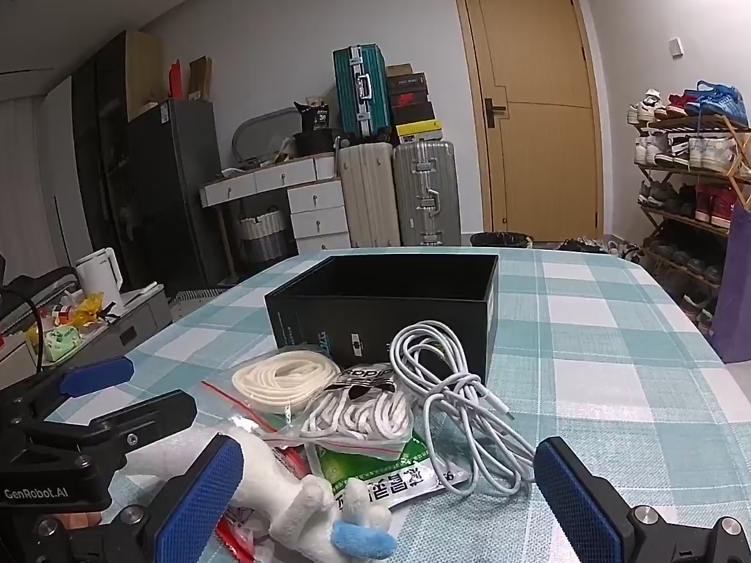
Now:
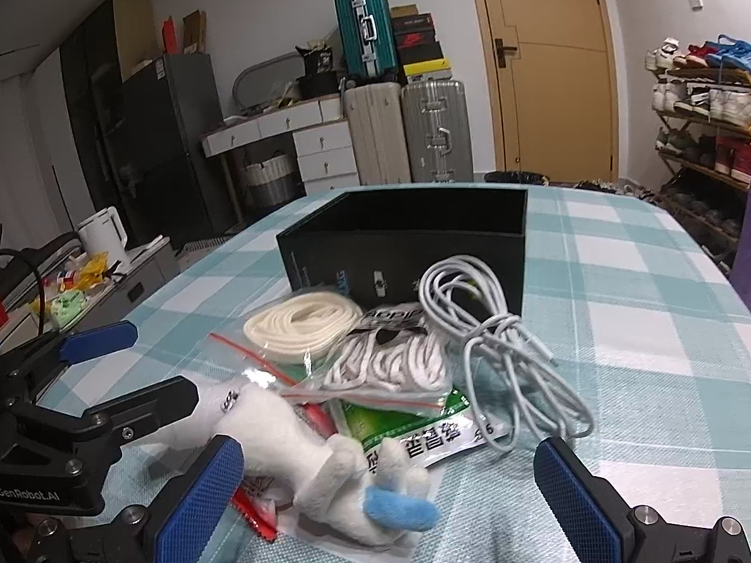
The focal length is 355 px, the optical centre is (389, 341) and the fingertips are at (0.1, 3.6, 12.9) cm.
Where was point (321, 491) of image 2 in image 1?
[292, 519]
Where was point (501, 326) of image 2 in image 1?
[460, 383]
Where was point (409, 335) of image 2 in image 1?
[378, 391]
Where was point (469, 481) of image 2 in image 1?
[430, 521]
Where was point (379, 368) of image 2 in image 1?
[349, 419]
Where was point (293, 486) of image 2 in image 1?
[269, 517]
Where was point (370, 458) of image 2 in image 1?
[340, 499]
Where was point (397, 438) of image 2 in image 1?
[365, 481]
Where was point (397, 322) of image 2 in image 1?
[369, 380]
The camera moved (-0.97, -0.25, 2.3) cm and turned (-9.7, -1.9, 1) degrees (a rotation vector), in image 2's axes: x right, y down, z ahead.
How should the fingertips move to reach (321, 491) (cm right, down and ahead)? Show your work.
In image 1: (292, 519)
Lens distortion: too large to triangulate
Depth ≈ 11.8 cm
Right of the camera ≈ -2.5 cm
Down from the camera ≈ 5.4 cm
From the fingertips = (right, down, depth) - fingertips = (-2.5, 5.4, 11.8) - (0.1, 3.6, 12.9) = (-2.6, 1.8, -1.1) cm
Between the fingers? maybe
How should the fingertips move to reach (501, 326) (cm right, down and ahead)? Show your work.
In image 1: (460, 383)
Lens distortion: too large to triangulate
Depth ≈ 16.7 cm
Right of the camera ≈ 5.5 cm
Down from the camera ≈ -0.8 cm
From the fingertips = (right, down, depth) - fingertips = (5.5, -0.8, 16.7) - (0.1, 3.6, 12.9) = (5.4, -4.4, 3.8) cm
Between the fingers? no
